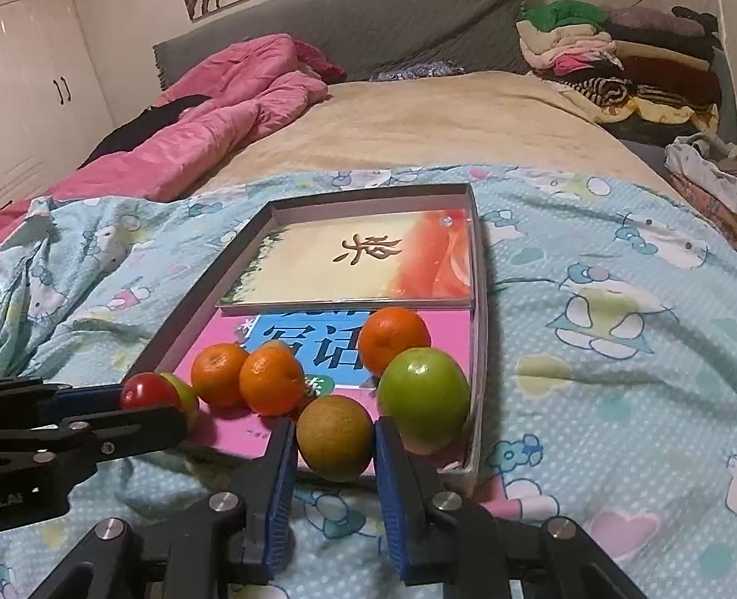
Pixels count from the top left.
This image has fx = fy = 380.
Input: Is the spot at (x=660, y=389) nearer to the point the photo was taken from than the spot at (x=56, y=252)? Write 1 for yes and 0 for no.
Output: 1
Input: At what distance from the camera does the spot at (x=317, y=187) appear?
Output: 485 mm
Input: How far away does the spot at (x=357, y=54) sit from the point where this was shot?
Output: 1676 mm
